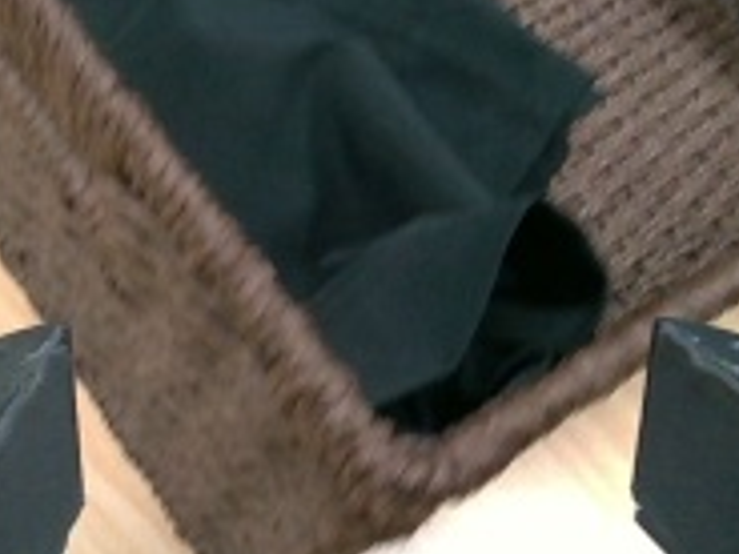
### Depth estimate for the point at (319, 74), please. (in centimeters) Round it. Leave out the unit.
23

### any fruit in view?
No, no fruit.

### Camera distance of point (234, 535) in centimeters? Round it. Leave out the unit.
21

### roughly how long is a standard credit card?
A standard credit card is about 8.6 cm long.

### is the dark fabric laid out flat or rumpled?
It's rumpled, with folds in it.

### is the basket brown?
Yes, it's brown.

